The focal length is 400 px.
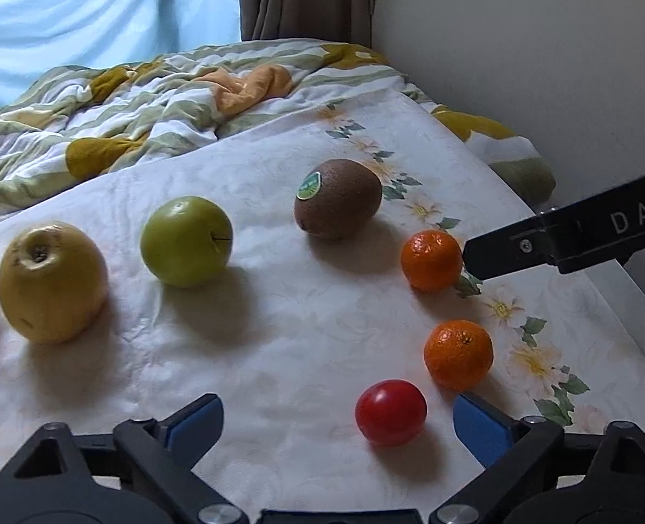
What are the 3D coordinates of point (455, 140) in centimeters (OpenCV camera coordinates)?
(11.7, -11.1, 33.6)

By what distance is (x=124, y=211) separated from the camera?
278 mm

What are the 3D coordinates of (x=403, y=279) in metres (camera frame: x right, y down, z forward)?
(0.049, 0.010, 0.241)

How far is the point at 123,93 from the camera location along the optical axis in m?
0.871

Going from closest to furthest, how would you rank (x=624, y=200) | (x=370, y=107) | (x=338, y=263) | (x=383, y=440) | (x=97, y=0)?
1. (x=624, y=200)
2. (x=383, y=440)
3. (x=338, y=263)
4. (x=370, y=107)
5. (x=97, y=0)

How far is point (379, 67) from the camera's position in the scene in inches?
36.43

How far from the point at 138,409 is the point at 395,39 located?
1.259 m

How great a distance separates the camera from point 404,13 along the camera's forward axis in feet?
3.359

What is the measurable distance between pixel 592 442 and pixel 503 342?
14.2 centimetres

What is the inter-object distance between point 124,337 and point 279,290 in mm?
93

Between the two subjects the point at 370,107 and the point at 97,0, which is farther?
the point at 97,0

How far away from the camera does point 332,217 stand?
24.2 centimetres

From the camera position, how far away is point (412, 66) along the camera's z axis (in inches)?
43.01

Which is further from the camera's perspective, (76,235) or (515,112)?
(515,112)

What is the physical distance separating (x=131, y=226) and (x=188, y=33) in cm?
132.0

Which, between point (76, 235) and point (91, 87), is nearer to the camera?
point (76, 235)

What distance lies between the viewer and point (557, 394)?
0.185 meters

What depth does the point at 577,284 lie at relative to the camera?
0.748 ft

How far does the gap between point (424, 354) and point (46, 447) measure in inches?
6.61

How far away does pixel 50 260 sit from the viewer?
178 millimetres

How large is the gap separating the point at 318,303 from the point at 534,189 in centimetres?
45.8

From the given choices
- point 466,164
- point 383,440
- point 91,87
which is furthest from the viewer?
point 91,87

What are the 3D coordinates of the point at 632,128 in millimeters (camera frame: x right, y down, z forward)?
(528, -252, 520)
